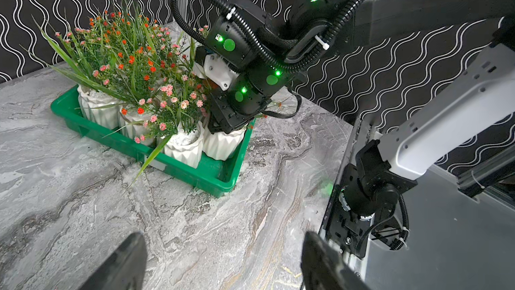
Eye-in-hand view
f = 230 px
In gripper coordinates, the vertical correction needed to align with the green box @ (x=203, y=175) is 0.17 m down.
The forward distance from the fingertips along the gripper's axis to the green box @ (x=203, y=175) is 0.25 m.
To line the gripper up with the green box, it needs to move 0.04 m to the left.
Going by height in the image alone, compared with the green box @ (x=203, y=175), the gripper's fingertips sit lower.
